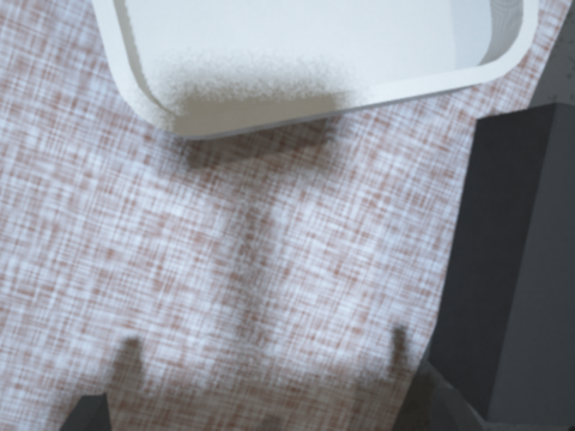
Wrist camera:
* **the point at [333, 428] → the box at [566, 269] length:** 13 centimeters
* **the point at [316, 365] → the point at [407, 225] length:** 8 centimeters
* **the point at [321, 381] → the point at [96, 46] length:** 18 centimeters
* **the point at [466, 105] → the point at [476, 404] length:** 13 centimeters
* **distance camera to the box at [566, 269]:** 13 centimeters
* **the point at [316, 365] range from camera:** 18 centimeters
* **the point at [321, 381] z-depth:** 18 centimeters
